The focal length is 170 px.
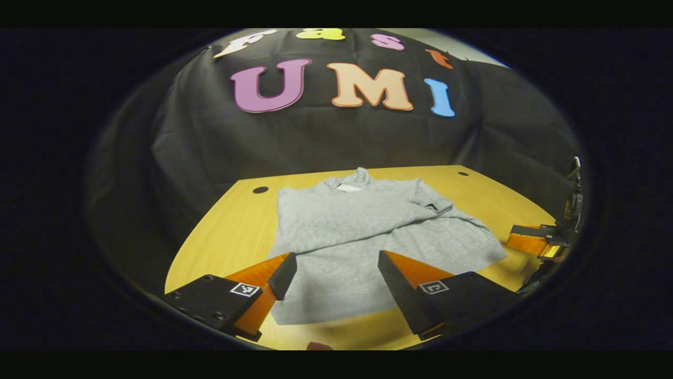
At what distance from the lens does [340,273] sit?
0.211 meters

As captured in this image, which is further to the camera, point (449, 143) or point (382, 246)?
point (449, 143)

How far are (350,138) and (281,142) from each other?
0.868 feet

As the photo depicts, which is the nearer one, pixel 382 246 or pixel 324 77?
pixel 382 246

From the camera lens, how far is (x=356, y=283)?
19.3 centimetres

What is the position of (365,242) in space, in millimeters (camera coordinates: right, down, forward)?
(50, 97, 273)

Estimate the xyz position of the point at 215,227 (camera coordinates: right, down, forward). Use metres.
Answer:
(-0.290, 0.093, 0.319)

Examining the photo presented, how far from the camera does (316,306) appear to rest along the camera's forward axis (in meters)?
0.158

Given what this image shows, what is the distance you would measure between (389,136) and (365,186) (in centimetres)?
33.2

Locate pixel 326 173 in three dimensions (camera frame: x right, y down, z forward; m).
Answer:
(-0.037, -0.086, 0.642)

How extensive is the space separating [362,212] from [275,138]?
434 mm

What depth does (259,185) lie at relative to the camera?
54.4cm

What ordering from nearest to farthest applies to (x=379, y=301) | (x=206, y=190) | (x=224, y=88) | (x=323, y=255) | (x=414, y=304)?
(x=414, y=304) < (x=379, y=301) < (x=323, y=255) < (x=224, y=88) < (x=206, y=190)

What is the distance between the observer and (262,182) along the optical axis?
56.7cm

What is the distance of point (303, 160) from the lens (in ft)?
2.021

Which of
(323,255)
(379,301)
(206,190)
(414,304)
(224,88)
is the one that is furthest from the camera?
(206,190)

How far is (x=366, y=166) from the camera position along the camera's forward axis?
27.30 inches

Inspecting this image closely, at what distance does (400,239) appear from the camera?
265 millimetres

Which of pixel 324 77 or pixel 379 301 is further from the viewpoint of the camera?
pixel 324 77

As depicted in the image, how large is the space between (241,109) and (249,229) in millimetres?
462

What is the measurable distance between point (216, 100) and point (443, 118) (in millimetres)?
975

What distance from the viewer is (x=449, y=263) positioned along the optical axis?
0.187 meters

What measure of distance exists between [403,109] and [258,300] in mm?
782
